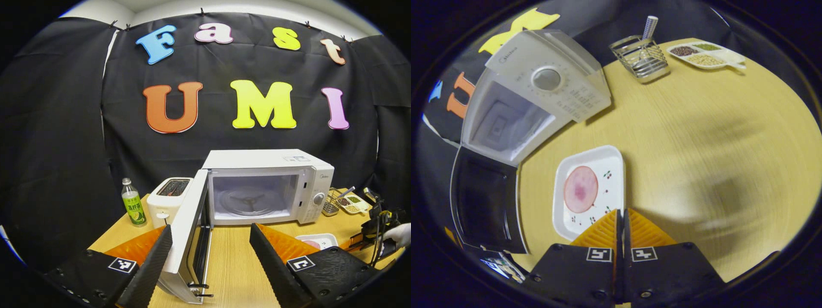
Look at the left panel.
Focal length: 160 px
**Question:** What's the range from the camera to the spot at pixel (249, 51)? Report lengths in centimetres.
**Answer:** 65.9 cm

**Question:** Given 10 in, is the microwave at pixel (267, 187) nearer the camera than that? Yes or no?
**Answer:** No

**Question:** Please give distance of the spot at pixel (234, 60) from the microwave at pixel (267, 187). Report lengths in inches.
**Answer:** 28.9 in

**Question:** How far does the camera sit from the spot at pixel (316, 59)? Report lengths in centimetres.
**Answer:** 60.1 cm

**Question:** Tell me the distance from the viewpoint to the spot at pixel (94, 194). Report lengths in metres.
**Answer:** 0.633 m

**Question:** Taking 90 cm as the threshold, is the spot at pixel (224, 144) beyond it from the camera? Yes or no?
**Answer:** No

